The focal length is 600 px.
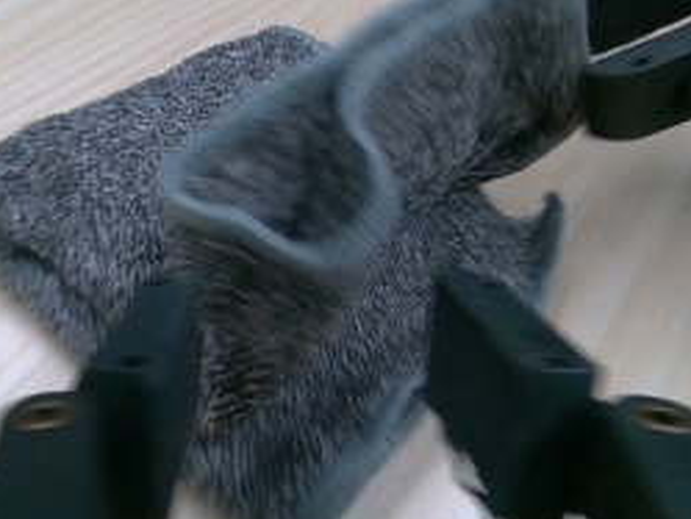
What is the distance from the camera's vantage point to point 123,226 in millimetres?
157

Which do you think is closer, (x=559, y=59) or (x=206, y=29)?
(x=559, y=59)

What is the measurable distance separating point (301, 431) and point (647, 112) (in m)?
0.12

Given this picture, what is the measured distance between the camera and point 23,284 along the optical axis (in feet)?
0.50

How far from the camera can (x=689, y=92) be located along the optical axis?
0.16 metres

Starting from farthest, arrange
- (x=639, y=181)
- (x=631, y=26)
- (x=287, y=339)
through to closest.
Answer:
(x=639, y=181)
(x=631, y=26)
(x=287, y=339)

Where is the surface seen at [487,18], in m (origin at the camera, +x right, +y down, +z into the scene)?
(0.033, -0.057, 0.150)

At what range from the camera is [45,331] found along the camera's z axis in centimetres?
15.3

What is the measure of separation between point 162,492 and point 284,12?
250 mm

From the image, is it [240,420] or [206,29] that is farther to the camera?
[206,29]

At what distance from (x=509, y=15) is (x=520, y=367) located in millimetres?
106

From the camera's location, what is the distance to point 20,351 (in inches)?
5.84

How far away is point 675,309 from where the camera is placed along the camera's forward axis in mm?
222

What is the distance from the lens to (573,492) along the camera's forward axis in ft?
0.26

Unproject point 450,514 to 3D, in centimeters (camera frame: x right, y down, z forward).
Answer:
(2.6, 6.5, 15.4)

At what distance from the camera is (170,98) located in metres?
0.19

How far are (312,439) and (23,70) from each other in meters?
0.17

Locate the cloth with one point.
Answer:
[287, 231]
